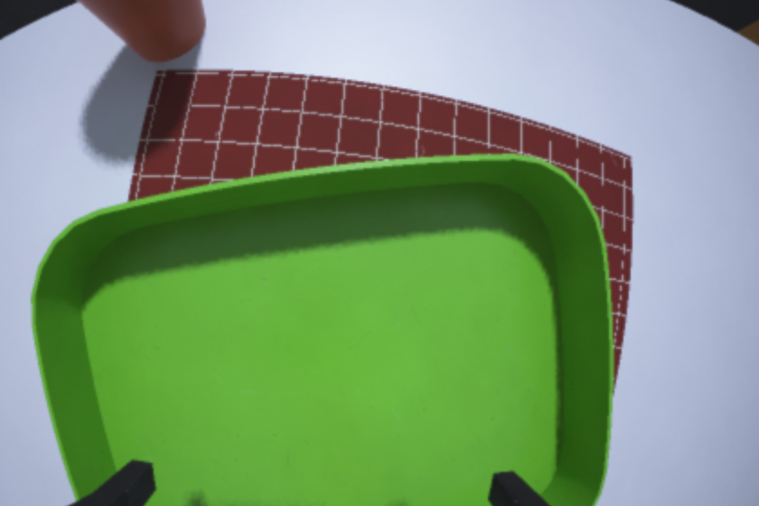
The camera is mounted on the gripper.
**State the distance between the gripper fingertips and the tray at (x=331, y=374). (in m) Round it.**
Approx. 0.10 metres

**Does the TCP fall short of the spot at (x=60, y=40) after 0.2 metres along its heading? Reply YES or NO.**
NO

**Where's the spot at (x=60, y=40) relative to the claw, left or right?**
Left

